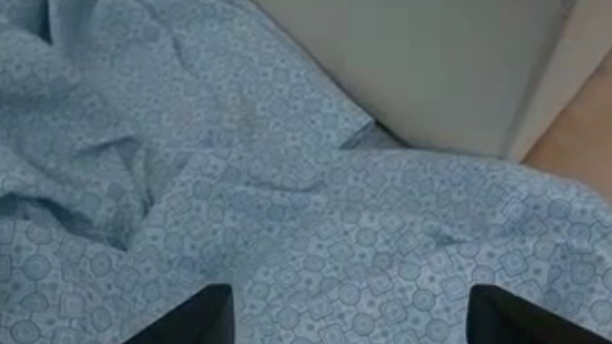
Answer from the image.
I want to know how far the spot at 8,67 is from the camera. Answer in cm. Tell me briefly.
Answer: About 22.3 cm.
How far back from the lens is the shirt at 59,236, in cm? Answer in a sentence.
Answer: It's roughly 19.6 cm from the lens.
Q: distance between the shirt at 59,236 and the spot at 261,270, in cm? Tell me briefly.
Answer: Approximately 7.0 cm.
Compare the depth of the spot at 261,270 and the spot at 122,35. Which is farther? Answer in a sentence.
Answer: I think the spot at 122,35.
